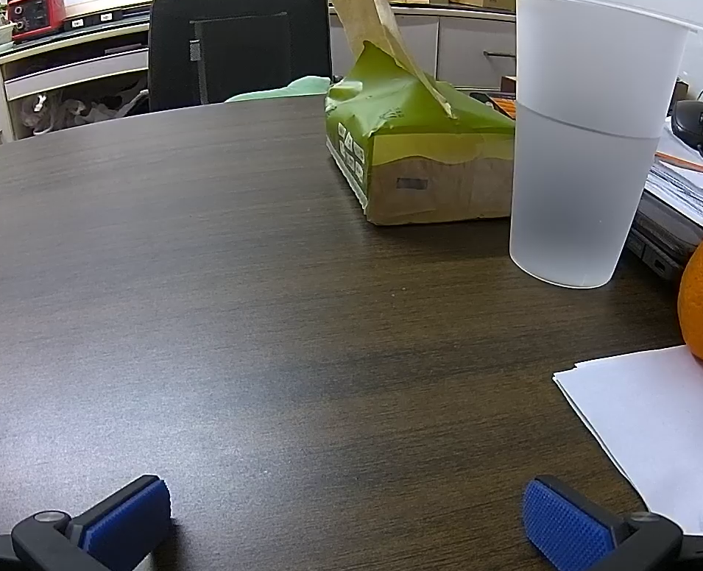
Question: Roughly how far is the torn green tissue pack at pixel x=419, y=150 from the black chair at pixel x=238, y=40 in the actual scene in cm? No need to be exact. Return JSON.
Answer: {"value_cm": 115}

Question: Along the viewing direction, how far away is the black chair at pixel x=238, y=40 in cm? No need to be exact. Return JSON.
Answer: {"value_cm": 125}

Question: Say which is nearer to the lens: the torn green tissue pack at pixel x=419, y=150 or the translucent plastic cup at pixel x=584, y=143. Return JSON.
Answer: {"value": "translucent plastic cup"}

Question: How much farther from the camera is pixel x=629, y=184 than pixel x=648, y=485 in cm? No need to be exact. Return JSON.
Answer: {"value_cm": 7}

